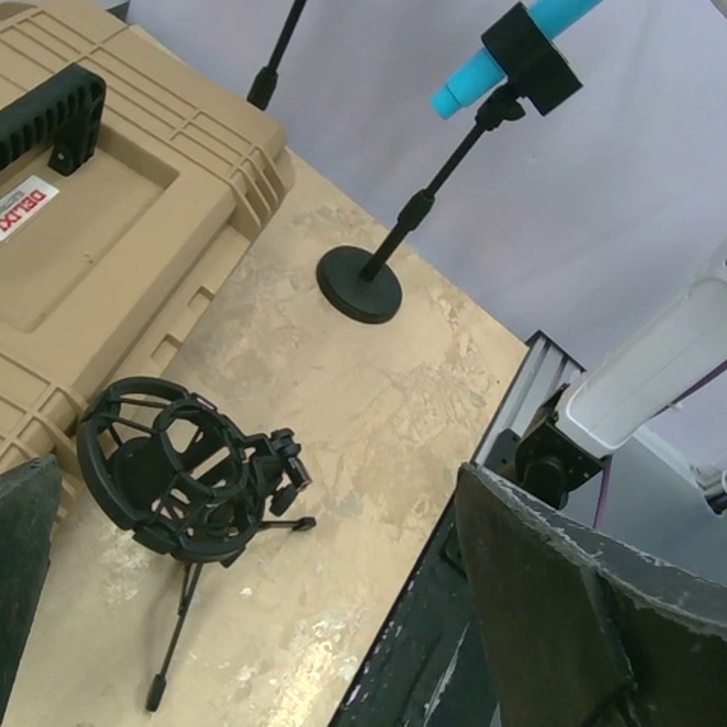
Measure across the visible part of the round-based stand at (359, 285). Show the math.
Actual size ~ 10.5 cm
Edges: (323, 258), (394, 312)
Size in the image = sqrt((394 - 323)**2 + (312 - 258)**2) = 89 px
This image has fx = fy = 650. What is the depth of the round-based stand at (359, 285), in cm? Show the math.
Distance from the camera = focal length * actual size / size in the image = 650 * 10.5 / 89 = 76.7 cm
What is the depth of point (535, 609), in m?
0.100
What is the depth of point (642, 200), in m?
0.717
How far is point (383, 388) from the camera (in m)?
0.708
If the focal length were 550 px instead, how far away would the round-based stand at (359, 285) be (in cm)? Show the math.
Distance from the camera = focal length * actual size / size in the image = 550 * 10.5 / 89 = 64.9 cm
